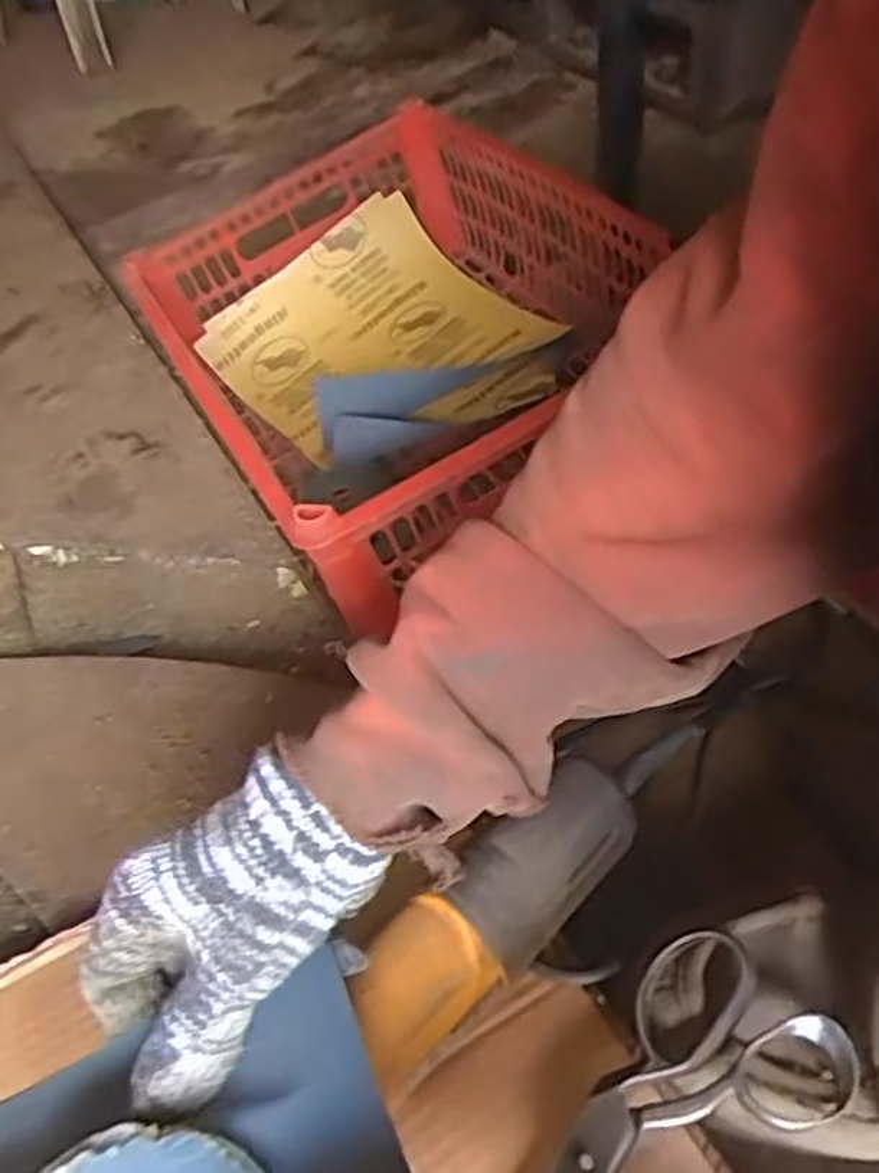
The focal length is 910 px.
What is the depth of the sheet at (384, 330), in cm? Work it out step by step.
Edges: (196, 350), (569, 328)
Real size ≈ 33.4 cm
Size in pixels = sqrt((569 - 196)^2 + (350 - 328)^2) = 374 px
Distance from the camera = focal length * real size / size in pixels = 910 * 33.4 / 374 = 81.3 cm
